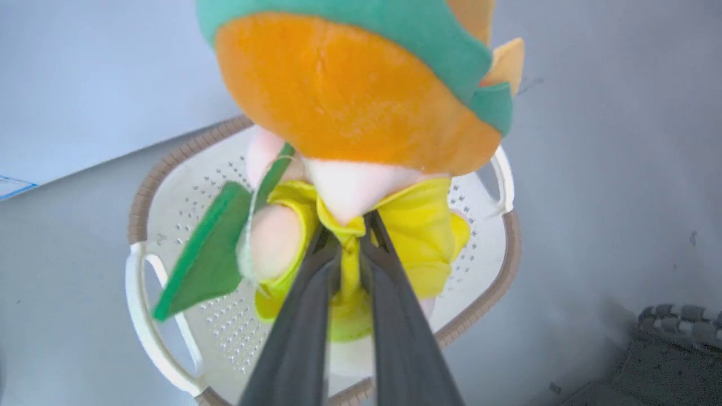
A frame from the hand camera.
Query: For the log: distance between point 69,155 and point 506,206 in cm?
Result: 48.5
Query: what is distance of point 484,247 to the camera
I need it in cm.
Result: 28.4
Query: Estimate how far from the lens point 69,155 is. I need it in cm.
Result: 30.9
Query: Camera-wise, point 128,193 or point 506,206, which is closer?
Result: point 506,206
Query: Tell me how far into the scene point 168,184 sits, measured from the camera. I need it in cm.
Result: 22.1
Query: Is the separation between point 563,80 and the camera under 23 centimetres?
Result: nope
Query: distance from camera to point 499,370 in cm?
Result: 36.8
